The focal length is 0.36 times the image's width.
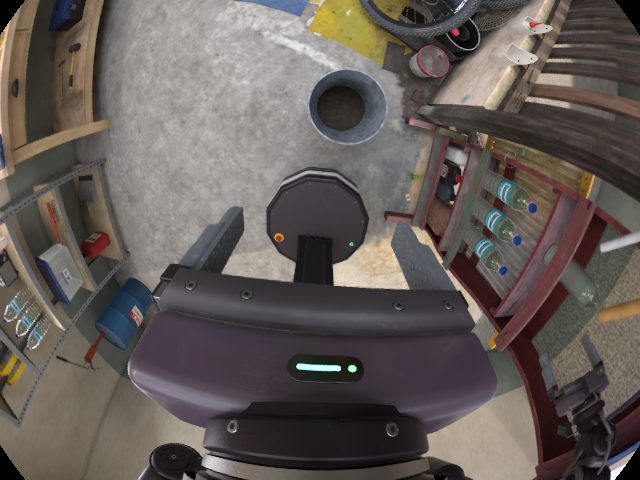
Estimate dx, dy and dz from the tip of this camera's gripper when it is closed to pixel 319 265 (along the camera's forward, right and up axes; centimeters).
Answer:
(80.3, -0.2, -11.8)

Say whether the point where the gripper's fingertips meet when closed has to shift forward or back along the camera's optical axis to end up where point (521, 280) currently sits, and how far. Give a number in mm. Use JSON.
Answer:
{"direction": "forward", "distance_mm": 381}

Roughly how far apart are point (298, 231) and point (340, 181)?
325 millimetres

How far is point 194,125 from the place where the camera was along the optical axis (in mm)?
1069

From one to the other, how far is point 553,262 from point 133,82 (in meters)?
2.180

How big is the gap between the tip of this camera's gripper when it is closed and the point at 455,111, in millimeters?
913

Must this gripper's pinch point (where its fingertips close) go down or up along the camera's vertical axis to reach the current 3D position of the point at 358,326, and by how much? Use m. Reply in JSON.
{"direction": "down", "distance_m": 0.036}

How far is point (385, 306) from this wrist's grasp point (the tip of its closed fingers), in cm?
10.0

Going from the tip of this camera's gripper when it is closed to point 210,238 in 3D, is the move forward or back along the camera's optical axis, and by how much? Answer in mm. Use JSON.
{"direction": "back", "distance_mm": 48}

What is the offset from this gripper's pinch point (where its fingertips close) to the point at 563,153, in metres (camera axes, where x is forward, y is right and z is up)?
(0.131, 0.586, 0.198)

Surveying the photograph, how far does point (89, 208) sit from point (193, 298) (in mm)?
2137

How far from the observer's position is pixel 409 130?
1091mm

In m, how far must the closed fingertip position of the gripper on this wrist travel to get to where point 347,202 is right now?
0.914

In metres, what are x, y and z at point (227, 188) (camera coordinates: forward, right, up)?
(1.283, -0.559, 0.311)

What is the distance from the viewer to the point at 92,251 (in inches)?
45.90

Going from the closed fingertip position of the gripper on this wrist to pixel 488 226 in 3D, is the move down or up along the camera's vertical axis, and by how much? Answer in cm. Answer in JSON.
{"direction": "up", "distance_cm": 4.2}

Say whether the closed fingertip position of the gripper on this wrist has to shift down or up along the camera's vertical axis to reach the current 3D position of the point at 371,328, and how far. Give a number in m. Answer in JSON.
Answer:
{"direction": "down", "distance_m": 0.036}

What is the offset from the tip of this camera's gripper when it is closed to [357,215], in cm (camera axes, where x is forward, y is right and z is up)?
(92.5, 18.1, 10.8)

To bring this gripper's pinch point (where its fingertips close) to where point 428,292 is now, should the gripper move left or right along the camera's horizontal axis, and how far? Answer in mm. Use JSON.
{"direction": "right", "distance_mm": 41}

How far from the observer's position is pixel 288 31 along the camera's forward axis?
32.07 inches
